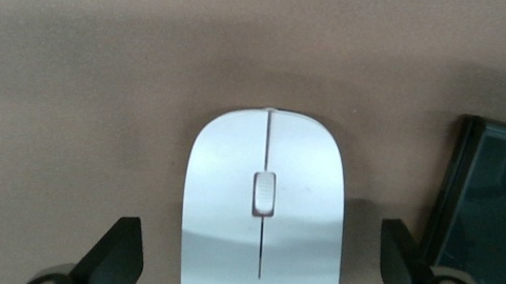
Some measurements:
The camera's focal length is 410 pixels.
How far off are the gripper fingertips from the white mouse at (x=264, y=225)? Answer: 1.3 in
